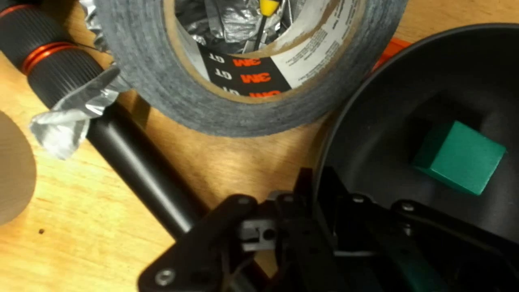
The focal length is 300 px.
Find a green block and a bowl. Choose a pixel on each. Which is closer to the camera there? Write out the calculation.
Green block: at (466, 158), depth ~ 16.5 cm
Bowl: at (376, 133), depth ~ 19.1 cm
Depths: 16.5 < 19.1
Answer: green block
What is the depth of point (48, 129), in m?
0.141
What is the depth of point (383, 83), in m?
0.161
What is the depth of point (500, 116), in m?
0.177
